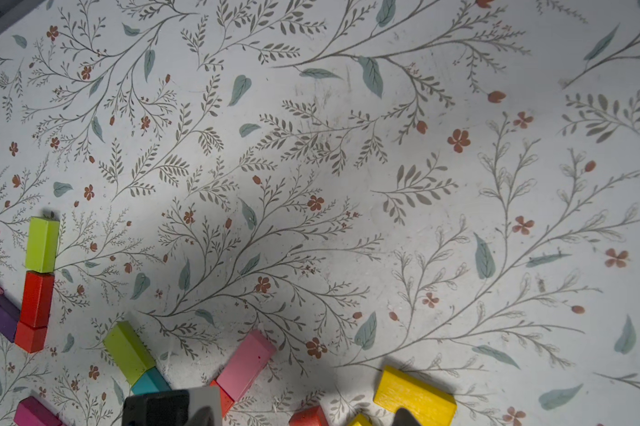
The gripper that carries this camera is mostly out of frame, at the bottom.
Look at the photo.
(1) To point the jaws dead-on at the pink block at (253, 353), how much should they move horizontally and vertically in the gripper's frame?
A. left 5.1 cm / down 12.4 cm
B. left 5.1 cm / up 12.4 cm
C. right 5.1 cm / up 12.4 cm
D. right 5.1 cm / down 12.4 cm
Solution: A.
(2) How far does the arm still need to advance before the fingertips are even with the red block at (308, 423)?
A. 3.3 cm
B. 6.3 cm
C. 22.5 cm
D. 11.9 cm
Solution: D.
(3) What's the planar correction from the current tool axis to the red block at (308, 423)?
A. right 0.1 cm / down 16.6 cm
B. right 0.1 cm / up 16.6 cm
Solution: A.
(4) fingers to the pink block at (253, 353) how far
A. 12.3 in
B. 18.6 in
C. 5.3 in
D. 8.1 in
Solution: D.
